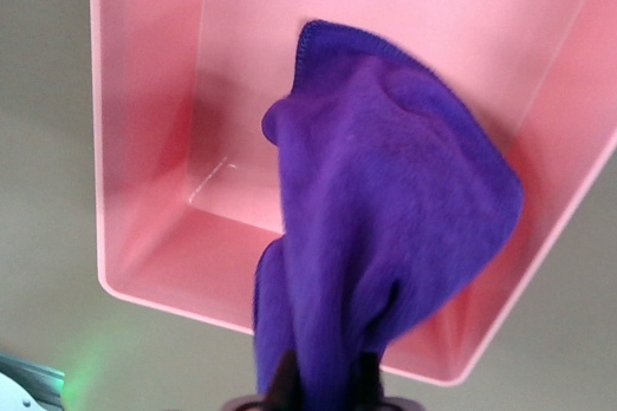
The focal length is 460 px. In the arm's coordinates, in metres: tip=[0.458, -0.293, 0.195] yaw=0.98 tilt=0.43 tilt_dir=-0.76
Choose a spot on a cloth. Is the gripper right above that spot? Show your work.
Cloth: at (402, 200)
Where the gripper would land: (334, 379)
Error right in the picture: about 0.023 m
Error up in the picture: about 0.050 m
Picture right, in the arm's axes = (cos(yaw), sin(yaw)) = (cos(0.98), sin(0.98)) = (0.557, 0.830)
Picture up, in the arm's axes = (-sin(yaw), cos(yaw)) = (-0.830, 0.557)
Move = error right * picture right + error up * picture up = 0.023 * (0.557, 0.830) + 0.050 * (-0.830, 0.557) = (-0.029, 0.047) m
Goal = tip + move = (0.458, -0.293) + (-0.029, 0.047) = (0.429, -0.246) m
Distance to move = sqrt((-0.029)^2 + 0.047^2) = 0.055 m
Lined up (within 0.02 m)? 0.055 >= 0.02, so no
